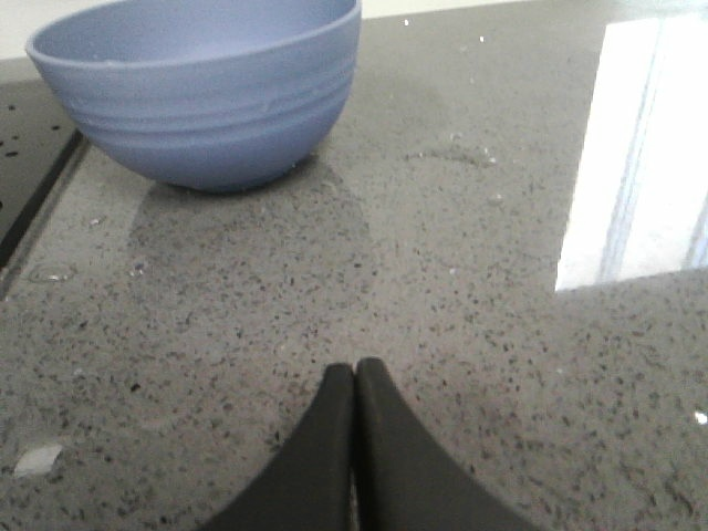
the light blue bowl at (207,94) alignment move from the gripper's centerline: 5 cm left, 6 cm up
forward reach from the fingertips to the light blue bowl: 11 cm
